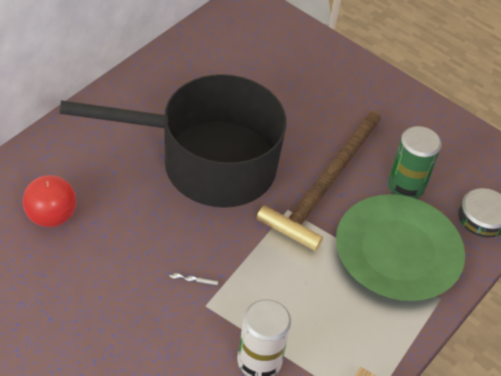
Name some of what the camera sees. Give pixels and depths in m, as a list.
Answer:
- can (481, 212): 1.605 m

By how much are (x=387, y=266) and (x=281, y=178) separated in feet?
0.800

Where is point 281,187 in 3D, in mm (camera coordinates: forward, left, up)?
(1645, -53, 1)

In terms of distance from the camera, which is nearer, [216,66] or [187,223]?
[187,223]

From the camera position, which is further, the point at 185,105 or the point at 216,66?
the point at 216,66

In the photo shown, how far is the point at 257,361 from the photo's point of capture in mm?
1366

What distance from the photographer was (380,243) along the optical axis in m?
1.584

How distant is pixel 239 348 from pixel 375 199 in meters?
0.385

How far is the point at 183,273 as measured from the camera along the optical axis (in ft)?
4.977

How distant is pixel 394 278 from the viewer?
154.2 centimetres

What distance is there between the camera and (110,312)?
1461 mm

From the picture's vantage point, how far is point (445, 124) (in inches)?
69.86

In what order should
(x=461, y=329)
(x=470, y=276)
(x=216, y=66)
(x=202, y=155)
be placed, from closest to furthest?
1. (x=470, y=276)
2. (x=202, y=155)
3. (x=216, y=66)
4. (x=461, y=329)

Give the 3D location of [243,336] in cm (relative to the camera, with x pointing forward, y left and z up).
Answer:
(135.1, 0.9, -20.7)

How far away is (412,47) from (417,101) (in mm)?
1165

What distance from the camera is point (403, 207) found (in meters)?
1.625

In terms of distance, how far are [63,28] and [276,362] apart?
2.163 ft

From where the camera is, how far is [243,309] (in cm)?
148.5
